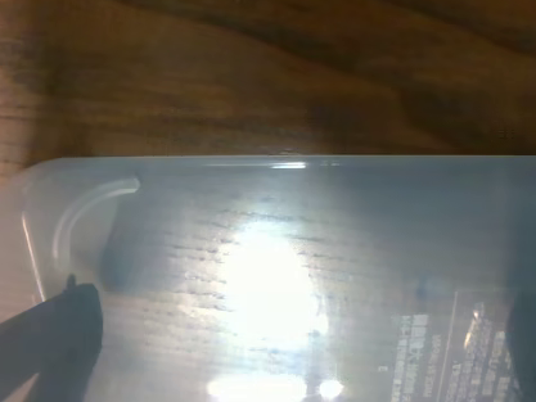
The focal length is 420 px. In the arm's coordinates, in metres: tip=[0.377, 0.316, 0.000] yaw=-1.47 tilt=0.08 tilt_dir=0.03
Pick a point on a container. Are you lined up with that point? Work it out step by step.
Container: pixel (306, 278)
Spot straight below the gripper: (304, 298)
Error right in the image ≈ 0.001 m
Error up in the image ≈ 0.006 m
Image right, in the arm's axes = (cos(yaw), sin(yaw)) = (cos(-1.47), sin(-1.47)) = (0.101, -0.995)
Image up, in the arm's axes = (-sin(yaw), cos(yaw)) = (0.995, 0.101)
Move = error right * image right + error up * image up = 0.001 * (0.101, -0.995) + 0.006 * (0.995, 0.101) = (0.006, 0.000) m
New position = tip + move = (0.377, 0.316) + (0.006, 0.000) = (0.383, 0.316) m
Length of the move = sqrt(0.006^2 + 0.000^2) = 0.006 m
Lined up (within 0.02 m)? 0.006 < 0.02, so yes
